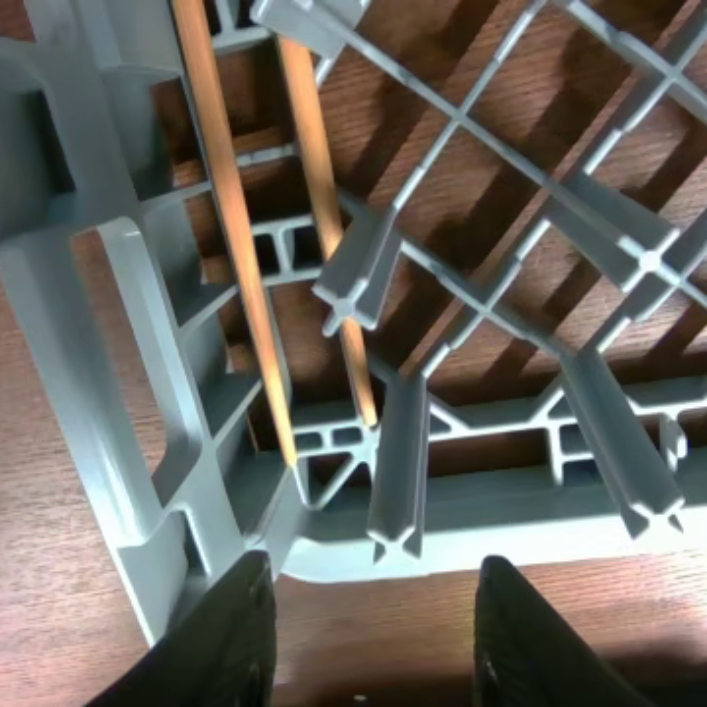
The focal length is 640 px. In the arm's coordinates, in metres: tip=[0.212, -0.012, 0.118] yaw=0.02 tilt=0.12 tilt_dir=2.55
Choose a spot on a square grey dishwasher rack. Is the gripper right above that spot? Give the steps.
Square grey dishwasher rack: pixel (57, 89)
Going straight down, the gripper lands at: (404, 323)
Gap right in the image ≈ -0.064 m
Gap up in the image ≈ 0.070 m
Image right, in the arm's axes = (cos(yaw), sin(yaw)) = (cos(0.02), sin(0.02)) = (1.000, 0.020)
Image up, in the arm's axes = (-sin(yaw), cos(yaw)) = (-0.020, 1.000)
Move = gap right × image right + gap up × image up = -0.064 × (1.000, 0.020) + 0.070 × (-0.020, 1.000) = (-0.065, 0.069) m
Target = tip + move = (0.212, -0.012) + (-0.065, 0.069) = (0.147, 0.057) m
Length of the move = √((-0.065)² + 0.069²) = 0.095 m
Lined up (within 0.02 m)? 0.095 ≥ 0.02, so no
